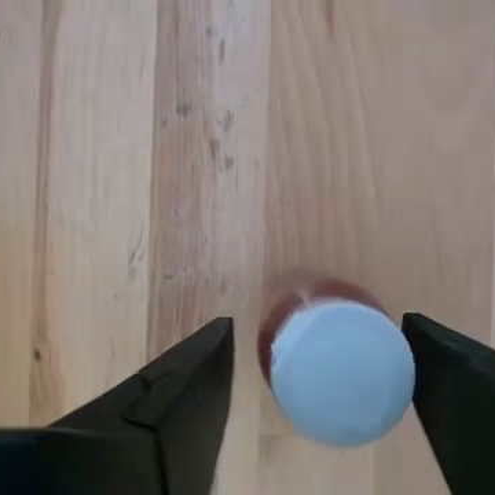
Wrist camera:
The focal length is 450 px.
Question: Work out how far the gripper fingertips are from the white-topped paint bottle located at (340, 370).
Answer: approx. 22 millimeters

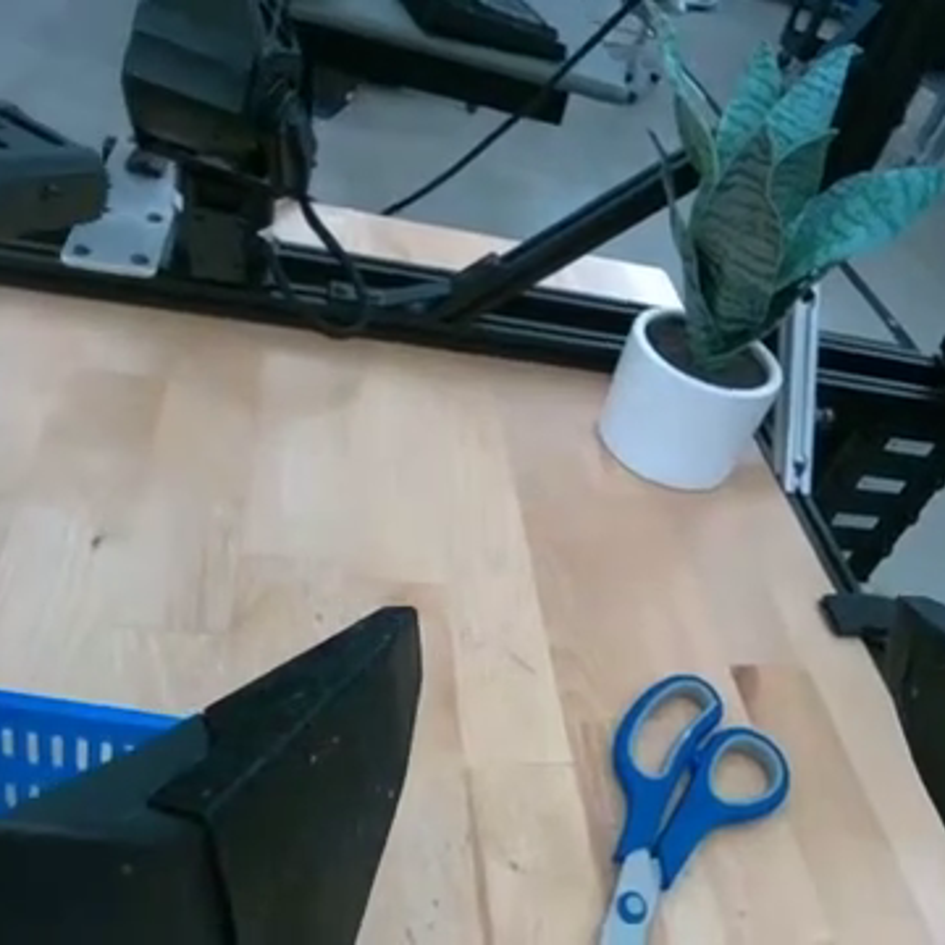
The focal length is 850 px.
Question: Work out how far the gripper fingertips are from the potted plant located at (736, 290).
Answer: approx. 374 millimeters

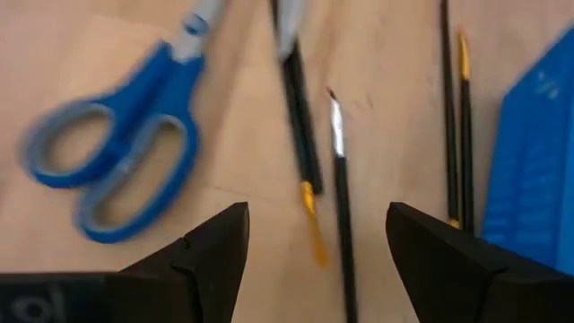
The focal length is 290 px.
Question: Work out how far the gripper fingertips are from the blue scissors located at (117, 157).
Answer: approx. 95 millimeters

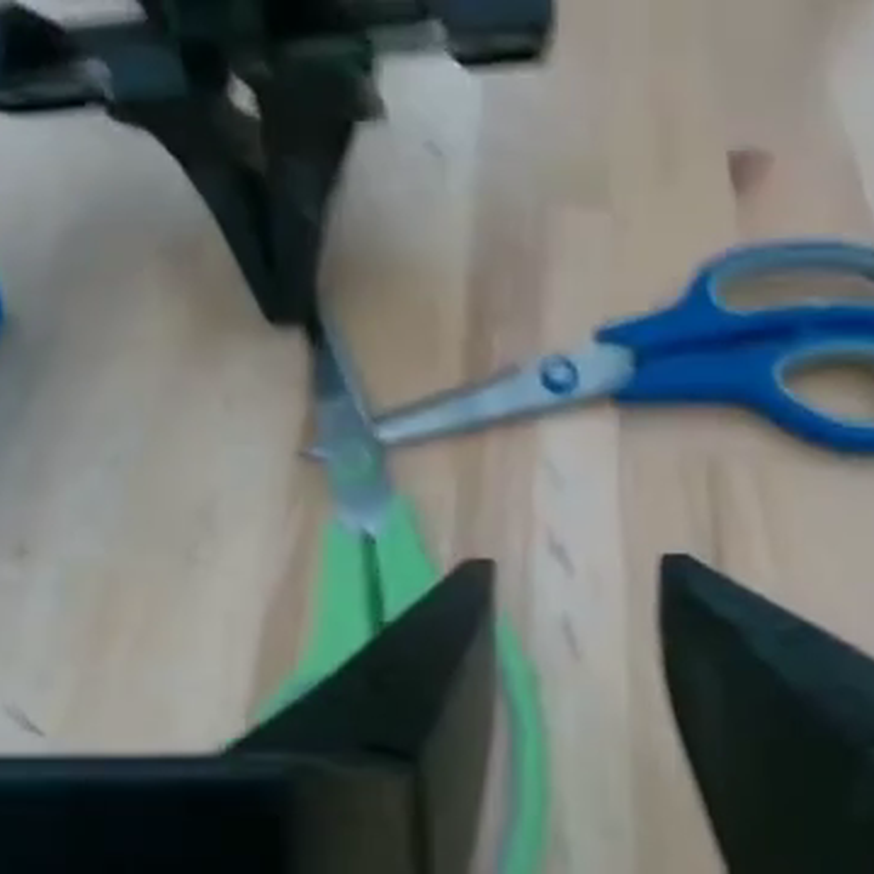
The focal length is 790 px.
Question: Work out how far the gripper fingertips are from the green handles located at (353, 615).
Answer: approx. 110 millimeters

